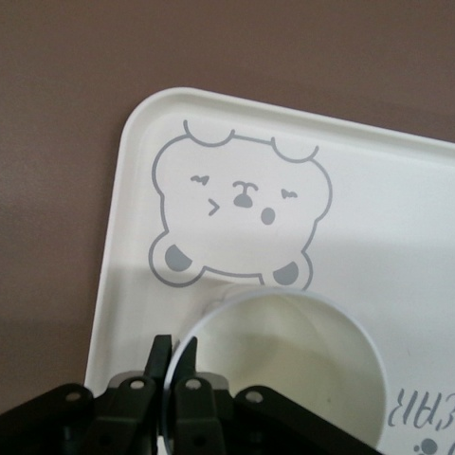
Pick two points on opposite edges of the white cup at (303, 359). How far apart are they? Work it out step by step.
Real span ~ 8.2 cm
Edge pixels: (189, 330), (385, 380)
Span in pixels = sqrt((385 - 189)**2 + (380 - 330)**2) = 202 px
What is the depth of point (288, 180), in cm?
20.8
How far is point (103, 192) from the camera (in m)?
0.197
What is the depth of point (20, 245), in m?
0.192
